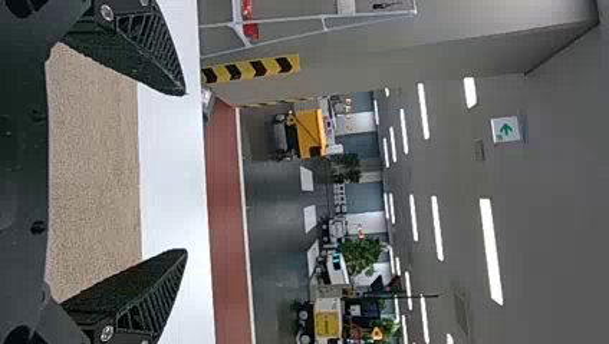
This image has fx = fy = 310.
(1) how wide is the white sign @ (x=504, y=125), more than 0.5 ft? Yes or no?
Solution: yes
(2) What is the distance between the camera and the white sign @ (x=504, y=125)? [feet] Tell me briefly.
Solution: The white sign @ (x=504, y=125) sits about 9.3 ft away.
